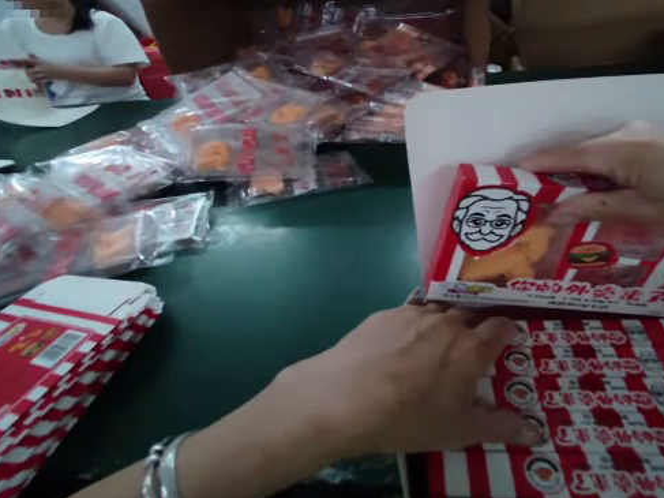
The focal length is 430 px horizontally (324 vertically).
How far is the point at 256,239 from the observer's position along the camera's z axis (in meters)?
0.665

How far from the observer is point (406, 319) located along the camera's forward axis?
0.265m

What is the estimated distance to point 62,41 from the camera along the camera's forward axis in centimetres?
124.8

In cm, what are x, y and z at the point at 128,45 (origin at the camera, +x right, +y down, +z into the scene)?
(-68.3, -88.6, 132.5)

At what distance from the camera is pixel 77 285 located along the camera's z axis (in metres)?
0.566

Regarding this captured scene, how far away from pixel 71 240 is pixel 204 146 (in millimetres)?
268

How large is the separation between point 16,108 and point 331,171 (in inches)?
47.63

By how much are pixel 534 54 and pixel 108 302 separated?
4.576 ft

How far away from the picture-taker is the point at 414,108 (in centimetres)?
22.3

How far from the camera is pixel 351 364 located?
0.240 meters

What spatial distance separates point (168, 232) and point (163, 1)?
582mm

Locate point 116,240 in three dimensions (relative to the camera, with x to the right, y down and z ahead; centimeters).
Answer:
(-29.4, -2.3, 64.7)

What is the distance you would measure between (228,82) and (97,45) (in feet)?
2.726

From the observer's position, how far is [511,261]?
11.06 inches

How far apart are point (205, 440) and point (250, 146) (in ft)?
2.041

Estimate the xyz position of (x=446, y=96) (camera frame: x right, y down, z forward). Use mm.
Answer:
(64, -112, 219)

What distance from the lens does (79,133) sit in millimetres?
1351

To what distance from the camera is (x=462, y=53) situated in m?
0.860
